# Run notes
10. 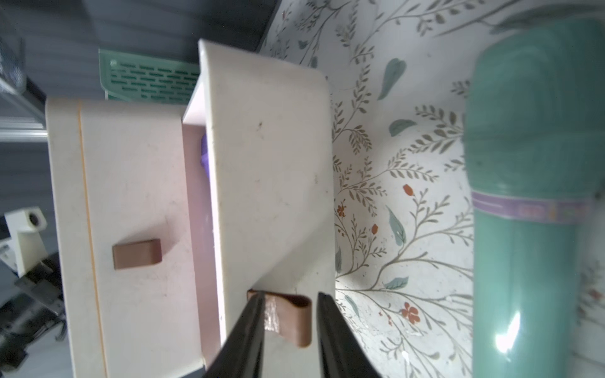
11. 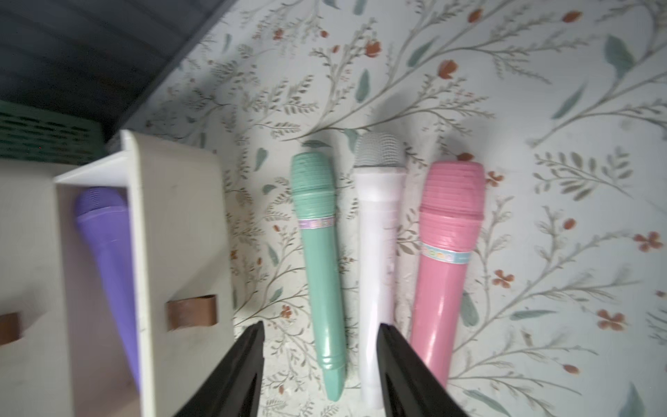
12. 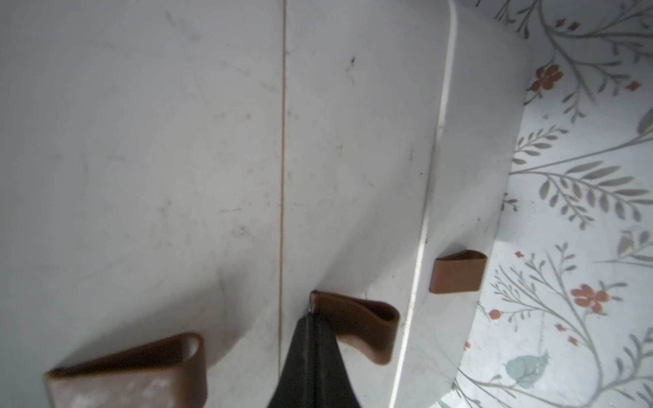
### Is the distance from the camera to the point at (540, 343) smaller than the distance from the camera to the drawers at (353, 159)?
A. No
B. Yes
A

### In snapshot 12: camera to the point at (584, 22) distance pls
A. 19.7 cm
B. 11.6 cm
B

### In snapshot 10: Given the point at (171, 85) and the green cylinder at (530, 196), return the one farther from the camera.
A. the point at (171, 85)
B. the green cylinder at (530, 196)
A

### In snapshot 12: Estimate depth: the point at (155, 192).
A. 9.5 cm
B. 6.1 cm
B

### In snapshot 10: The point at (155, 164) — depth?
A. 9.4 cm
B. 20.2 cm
B

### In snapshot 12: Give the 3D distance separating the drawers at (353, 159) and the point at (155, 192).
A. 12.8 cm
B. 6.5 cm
B

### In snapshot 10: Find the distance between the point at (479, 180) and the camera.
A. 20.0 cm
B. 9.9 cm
B

